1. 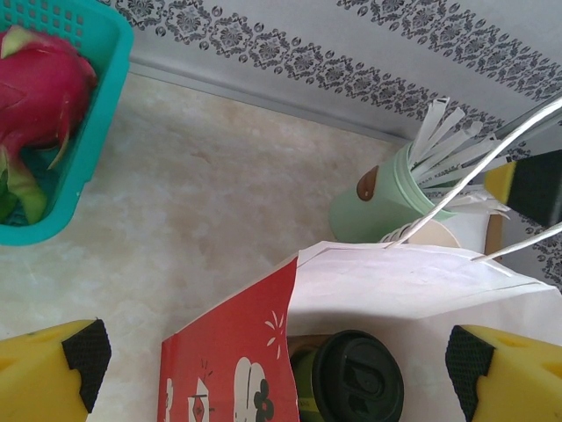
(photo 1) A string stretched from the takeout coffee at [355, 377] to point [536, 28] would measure 0.584 meters.
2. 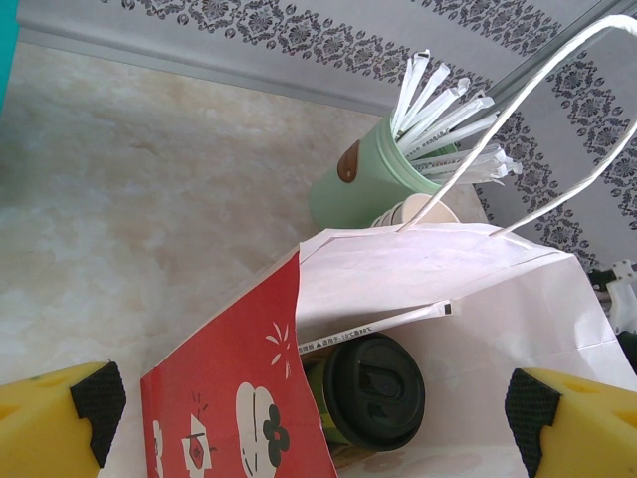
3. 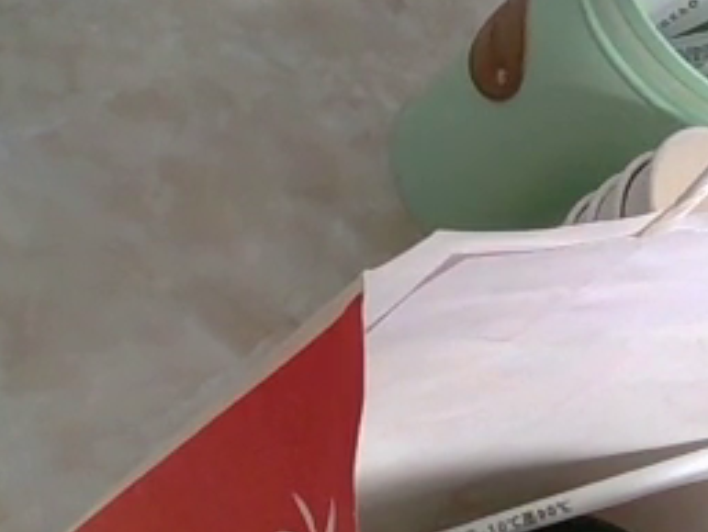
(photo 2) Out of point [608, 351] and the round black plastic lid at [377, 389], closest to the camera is point [608, 351].
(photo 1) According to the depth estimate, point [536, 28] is 0.522 meters from the camera.
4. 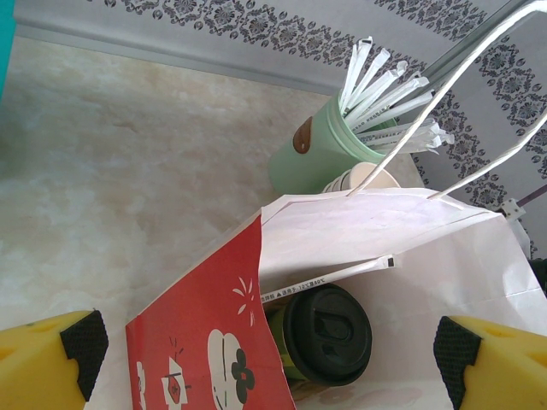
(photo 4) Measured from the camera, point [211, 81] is 0.517 meters away.
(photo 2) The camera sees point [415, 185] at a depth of 0.396 meters.
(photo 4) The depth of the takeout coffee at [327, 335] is 0.282 meters.
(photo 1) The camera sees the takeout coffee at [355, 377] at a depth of 0.285 meters.
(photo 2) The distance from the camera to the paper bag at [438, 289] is 0.286 meters.
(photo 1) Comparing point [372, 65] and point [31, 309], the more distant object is point [372, 65].
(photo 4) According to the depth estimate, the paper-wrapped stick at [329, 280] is 0.305 meters from the camera.
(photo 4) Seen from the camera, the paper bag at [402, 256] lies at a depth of 0.308 meters.
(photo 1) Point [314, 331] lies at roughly 0.336 meters from the camera.
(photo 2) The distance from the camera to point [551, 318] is 0.253 meters.
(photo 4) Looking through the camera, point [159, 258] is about 0.366 meters away.
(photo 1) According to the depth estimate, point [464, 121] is 0.718 meters from the camera.
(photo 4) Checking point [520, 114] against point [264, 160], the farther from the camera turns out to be point [520, 114].
